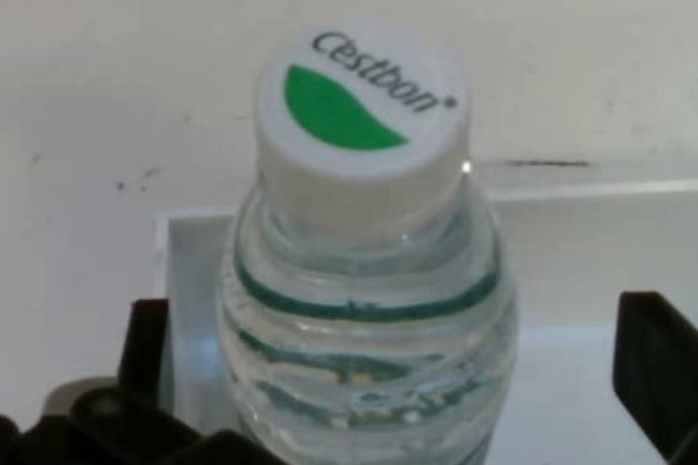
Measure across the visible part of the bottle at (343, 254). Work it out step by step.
Physical size ≈ 5.1 cm
Endpoints: (225, 254), (505, 254)
Size in pixels = 505 - 225 = 280 px
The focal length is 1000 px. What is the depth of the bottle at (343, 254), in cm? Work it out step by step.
Distance = focal length × physical size / size in pixels = 1000 × 5.1 / 280 = 18.2 cm
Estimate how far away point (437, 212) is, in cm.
15.4
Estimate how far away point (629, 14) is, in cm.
39.3
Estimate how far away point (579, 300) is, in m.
0.306
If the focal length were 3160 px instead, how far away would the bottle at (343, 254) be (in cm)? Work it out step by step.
Distance = focal length × physical size / size in pixels = 3160 × 5.1 / 280 = 57.6 cm
